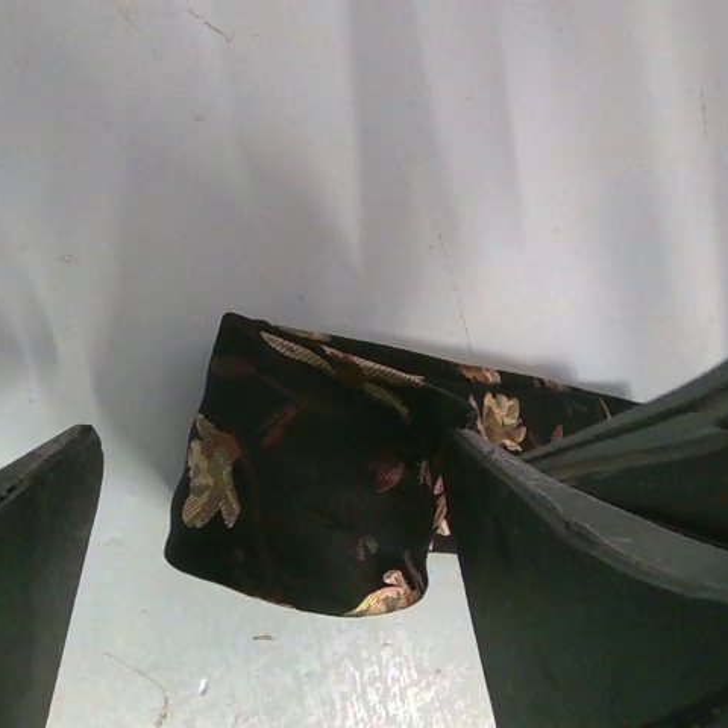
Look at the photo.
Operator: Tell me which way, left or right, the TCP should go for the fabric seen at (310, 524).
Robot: right
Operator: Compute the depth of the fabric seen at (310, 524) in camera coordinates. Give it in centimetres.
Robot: 14.8
